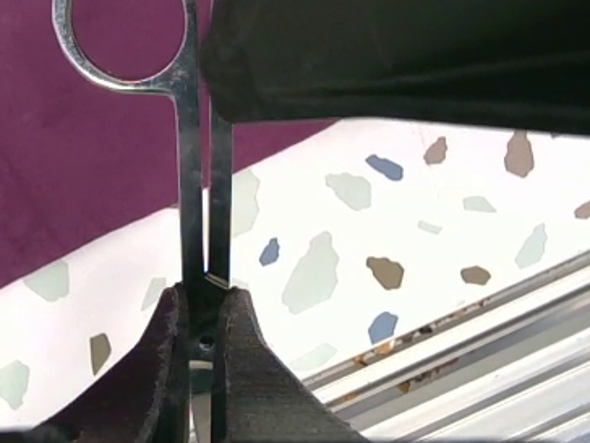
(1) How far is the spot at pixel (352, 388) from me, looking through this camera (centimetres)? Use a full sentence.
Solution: Seen from the camera, the spot at pixel (352, 388) lies at a depth of 27.3 cm.
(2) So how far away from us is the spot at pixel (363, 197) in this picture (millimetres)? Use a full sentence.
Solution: The camera is separated from the spot at pixel (363, 197) by 236 mm.
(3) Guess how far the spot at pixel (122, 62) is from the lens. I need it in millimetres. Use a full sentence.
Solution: Along the camera's viewing axis, the spot at pixel (122, 62) is 192 mm out.
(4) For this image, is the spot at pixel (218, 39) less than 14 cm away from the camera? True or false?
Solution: True
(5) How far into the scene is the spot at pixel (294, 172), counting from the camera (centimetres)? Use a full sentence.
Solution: The depth of the spot at pixel (294, 172) is 22.5 cm.
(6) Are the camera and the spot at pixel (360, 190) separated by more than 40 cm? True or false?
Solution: False
